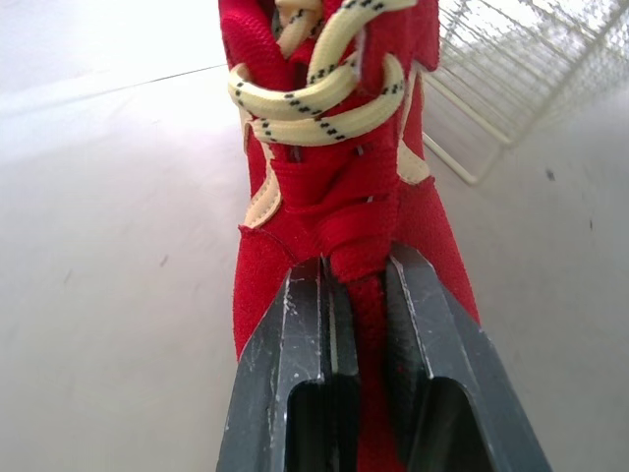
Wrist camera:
Along the camera's viewing axis, pixel column 21, row 273 is 13.8 centimeters out.
The image puts pixel column 153, row 449 at a depth of 11.6 centimeters.
The image puts pixel column 380, row 244 at a depth of 7.7 centimeters.
The image puts pixel column 47, row 86 at a depth of 18.7 centimeters.
The camera is separated from pixel column 157, row 55 by 21.2 centimeters.
The real-world distance between pixel column 380, row 244 and pixel column 21, row 273 is approximately 13.5 centimeters.
Between pixel column 580, row 156 and pixel column 263, row 69, the nearer to the camera turns out to be pixel column 263, row 69.
